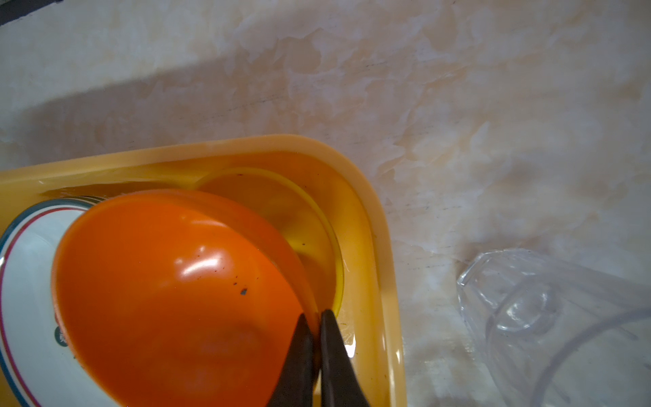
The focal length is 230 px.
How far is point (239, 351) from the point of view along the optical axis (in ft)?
0.408

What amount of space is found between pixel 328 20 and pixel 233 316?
7.78 inches

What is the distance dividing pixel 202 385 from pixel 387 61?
0.713 feet

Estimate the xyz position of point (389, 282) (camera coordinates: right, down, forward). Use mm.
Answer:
(33, 38, 103)

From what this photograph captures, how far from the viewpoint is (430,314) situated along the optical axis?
171 mm

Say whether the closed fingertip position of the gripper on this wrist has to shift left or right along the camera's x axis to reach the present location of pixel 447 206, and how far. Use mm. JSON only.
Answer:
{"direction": "right", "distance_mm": 94}

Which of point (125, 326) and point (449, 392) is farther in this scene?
point (449, 392)

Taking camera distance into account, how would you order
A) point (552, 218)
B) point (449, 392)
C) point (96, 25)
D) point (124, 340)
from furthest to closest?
point (96, 25) → point (449, 392) → point (552, 218) → point (124, 340)

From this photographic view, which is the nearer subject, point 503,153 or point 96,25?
point 503,153

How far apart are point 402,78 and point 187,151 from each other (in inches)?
5.77

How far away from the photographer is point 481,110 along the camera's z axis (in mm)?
155

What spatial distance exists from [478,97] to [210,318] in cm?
21.3

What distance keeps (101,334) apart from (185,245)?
0.051 meters

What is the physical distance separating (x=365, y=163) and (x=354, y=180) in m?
0.074

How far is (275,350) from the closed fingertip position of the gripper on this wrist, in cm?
3.9

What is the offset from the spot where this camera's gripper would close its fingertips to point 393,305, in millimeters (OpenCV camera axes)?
(36, -3, 10)

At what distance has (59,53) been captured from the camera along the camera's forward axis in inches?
8.52

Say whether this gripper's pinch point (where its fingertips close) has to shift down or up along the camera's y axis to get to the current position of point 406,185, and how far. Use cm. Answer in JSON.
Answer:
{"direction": "up", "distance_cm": 5.6}

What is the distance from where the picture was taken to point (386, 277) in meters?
0.103

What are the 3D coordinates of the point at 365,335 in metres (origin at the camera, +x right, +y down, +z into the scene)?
(0.038, 0.104, 0.178)

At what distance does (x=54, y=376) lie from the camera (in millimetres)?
202

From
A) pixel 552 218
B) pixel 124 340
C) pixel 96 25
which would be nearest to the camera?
pixel 124 340

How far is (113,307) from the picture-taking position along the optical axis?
10.9cm

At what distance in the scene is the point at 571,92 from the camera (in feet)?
0.475

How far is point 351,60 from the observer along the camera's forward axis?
0.552ft

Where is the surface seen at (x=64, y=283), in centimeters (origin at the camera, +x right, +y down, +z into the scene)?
(-10.5, 3.5, 9.5)

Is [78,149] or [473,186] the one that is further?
[78,149]
